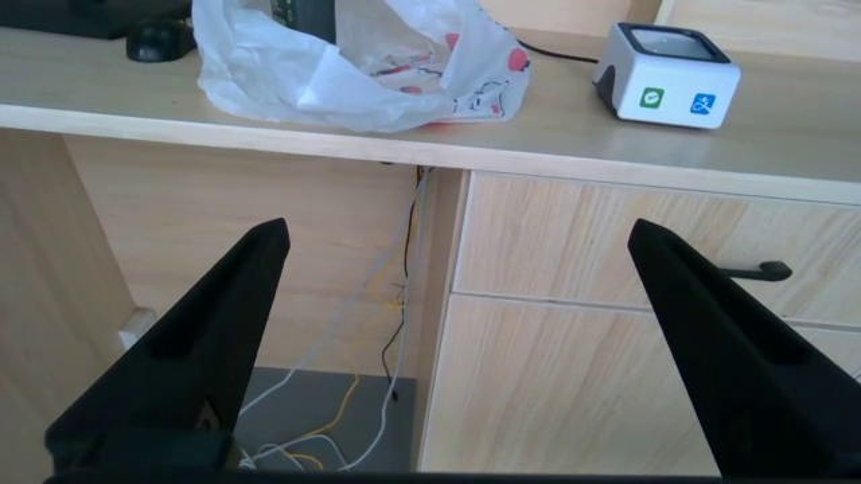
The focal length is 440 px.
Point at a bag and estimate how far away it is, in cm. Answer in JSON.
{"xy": [425, 65], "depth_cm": 46.1}
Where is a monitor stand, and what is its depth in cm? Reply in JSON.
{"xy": [100, 19], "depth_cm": 49.7}
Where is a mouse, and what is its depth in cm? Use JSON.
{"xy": [159, 41], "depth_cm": 41.8}
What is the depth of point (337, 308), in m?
1.050
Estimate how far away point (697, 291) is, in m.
0.100
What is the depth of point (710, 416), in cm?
9.3
